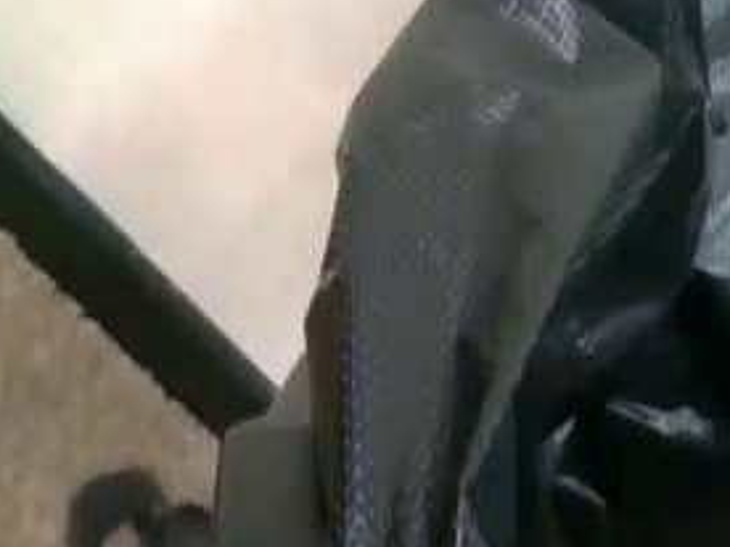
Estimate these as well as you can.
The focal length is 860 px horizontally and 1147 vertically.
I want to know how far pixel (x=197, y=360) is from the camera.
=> It's roughly 458 millimetres from the lens.
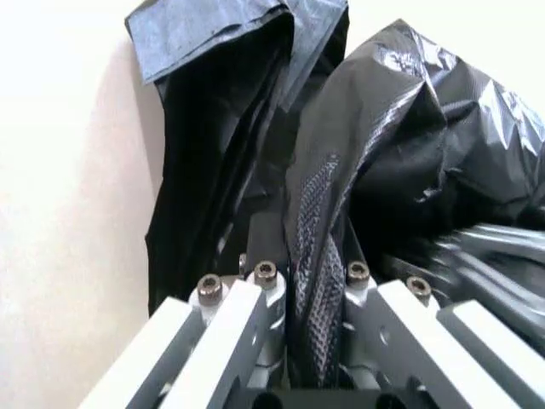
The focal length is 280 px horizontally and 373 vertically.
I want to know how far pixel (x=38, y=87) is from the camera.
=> It's roughly 274 millimetres from the lens.
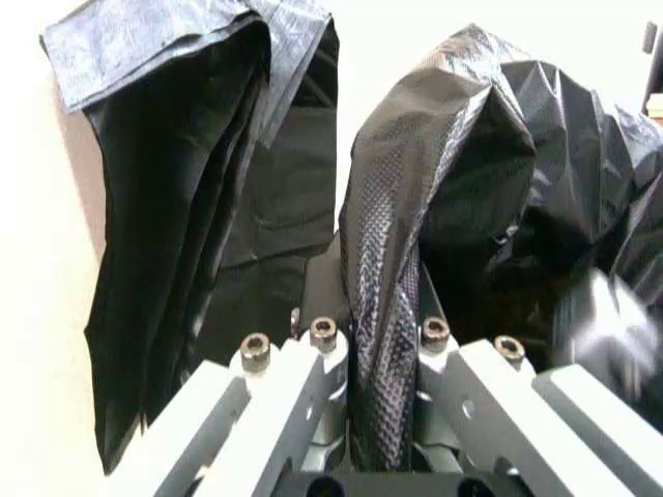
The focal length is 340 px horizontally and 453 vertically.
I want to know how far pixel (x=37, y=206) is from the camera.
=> It's roughly 283 millimetres from the lens.
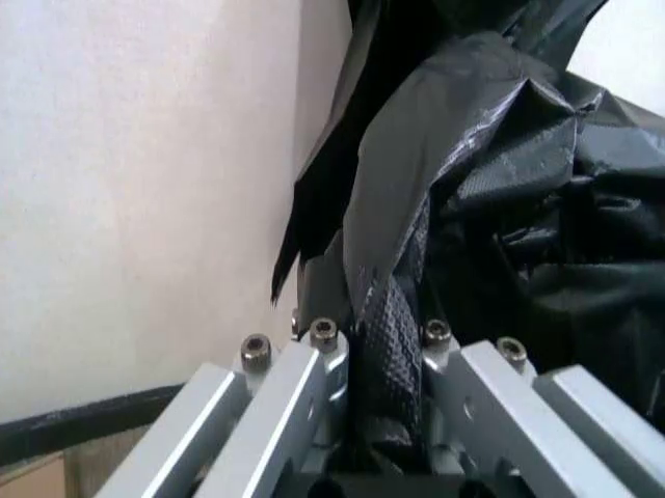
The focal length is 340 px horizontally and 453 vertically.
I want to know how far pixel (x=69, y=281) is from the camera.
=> It's roughly 307 millimetres from the lens.
